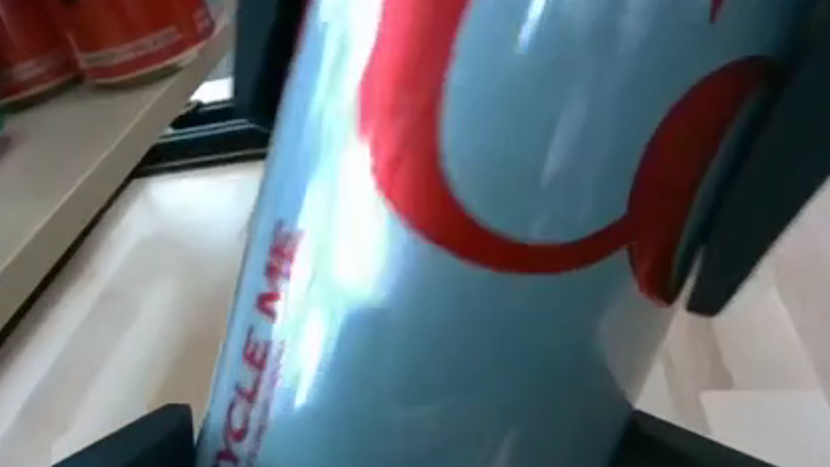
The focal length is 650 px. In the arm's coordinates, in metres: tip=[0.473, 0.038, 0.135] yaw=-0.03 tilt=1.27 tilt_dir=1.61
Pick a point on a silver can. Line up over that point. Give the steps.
Silver can: at (457, 297)
Spot straight below the gripper: (402, 434)
Offset right in the picture ≈ 0.012 m
Offset up in the picture ≈ -0.018 m (measured in the arm's xy plane; from this camera angle, the point appears above the landing spot)
Picture right, in the arm's axes = (cos(yaw), sin(yaw)) = (cos(-0.03), sin(-0.03)) = (1.000, -0.030)
Picture up, in the arm's axes = (-sin(yaw), cos(yaw)) = (0.030, 1.000)
Move = offset right × picture right + offset up × picture up = 0.012 × (1.000, -0.030) + (-0.018) × (0.030, 1.000) = (0.011, -0.018) m
Target = tip + move = (0.473, 0.038) + (0.011, -0.018) = (0.484, 0.020) m
Length of the move = √(0.011² + (-0.018)²) = 0.021 m
Already lined up (within 0.02 m)? 0.021 ≥ 0.02, so no
